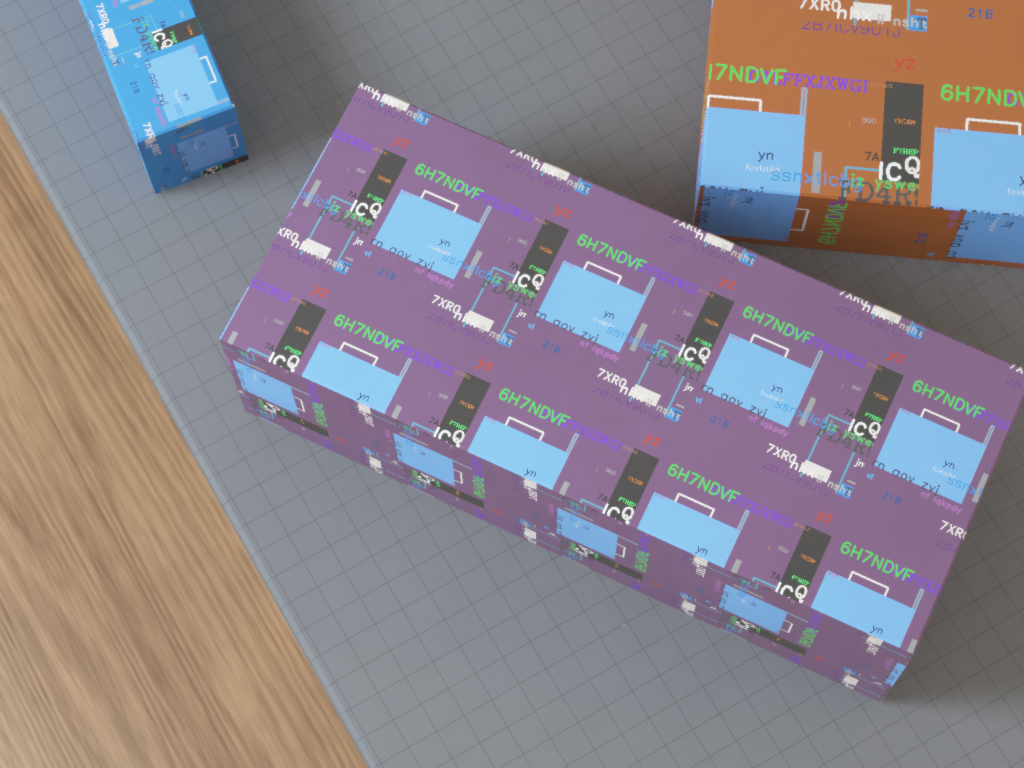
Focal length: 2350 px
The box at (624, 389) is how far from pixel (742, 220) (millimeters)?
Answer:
112 mm
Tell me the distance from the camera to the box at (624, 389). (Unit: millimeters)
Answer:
785 mm
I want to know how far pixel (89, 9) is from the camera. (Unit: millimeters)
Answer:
868 mm
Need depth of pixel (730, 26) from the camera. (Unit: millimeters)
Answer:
861 mm
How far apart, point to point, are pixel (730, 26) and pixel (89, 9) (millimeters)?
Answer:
236 mm
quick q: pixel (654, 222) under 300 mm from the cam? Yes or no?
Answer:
no
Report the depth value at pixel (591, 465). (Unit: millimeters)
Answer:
776 mm
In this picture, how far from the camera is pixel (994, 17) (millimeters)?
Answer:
862 mm
